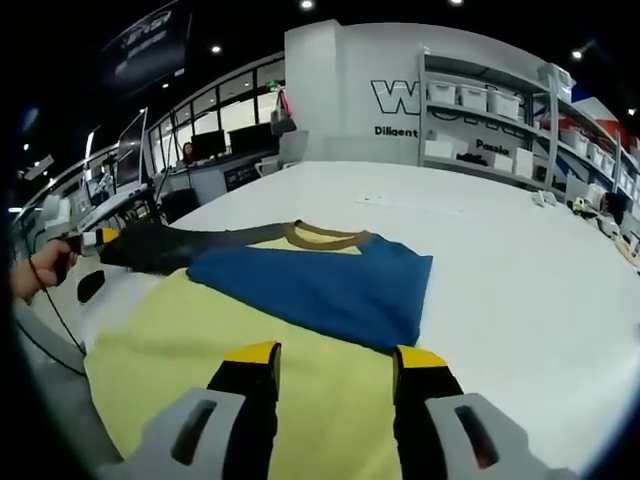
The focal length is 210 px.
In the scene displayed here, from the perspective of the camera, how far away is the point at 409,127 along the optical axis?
2098mm

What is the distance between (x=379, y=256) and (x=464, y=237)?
0.582ft

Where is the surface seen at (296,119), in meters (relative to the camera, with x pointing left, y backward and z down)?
(0.442, -2.230, -1.615)

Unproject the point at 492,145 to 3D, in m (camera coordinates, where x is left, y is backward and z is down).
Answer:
(-1.948, -1.780, -1.272)

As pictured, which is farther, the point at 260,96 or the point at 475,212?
the point at 260,96

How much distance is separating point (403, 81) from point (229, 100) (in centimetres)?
308.6

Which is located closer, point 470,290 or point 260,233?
point 470,290

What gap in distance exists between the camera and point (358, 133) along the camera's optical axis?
231.2 cm

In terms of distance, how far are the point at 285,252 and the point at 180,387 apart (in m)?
0.22

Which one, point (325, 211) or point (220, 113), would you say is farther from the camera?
point (220, 113)

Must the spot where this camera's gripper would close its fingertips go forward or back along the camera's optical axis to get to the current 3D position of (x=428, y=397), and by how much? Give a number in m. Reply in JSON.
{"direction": "back", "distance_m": 0.071}

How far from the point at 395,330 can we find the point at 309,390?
9.0cm

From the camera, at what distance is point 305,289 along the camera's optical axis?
0.23m

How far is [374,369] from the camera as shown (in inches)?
5.83

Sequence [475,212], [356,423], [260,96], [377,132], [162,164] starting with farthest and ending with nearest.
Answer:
[162,164]
[260,96]
[377,132]
[475,212]
[356,423]

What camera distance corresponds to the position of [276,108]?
2.10 meters

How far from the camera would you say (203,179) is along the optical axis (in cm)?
188.0

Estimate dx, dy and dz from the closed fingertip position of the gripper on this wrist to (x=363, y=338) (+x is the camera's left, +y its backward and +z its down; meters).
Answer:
(-0.016, -0.044, 0.022)

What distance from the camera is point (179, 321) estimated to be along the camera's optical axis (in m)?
0.19

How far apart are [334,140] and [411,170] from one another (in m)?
0.49

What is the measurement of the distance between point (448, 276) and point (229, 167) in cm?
218.0

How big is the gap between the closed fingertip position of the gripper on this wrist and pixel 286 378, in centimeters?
7.0

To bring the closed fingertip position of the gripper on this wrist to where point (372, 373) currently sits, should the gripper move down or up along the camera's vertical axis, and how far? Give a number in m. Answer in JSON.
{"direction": "down", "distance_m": 0.043}

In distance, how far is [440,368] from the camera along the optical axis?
7.3cm

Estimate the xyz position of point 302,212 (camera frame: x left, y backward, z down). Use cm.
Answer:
(6.2, -43.7, -7.9)

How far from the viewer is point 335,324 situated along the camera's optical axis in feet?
0.62

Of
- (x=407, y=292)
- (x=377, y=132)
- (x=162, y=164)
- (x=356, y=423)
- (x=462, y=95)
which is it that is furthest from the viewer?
(x=162, y=164)
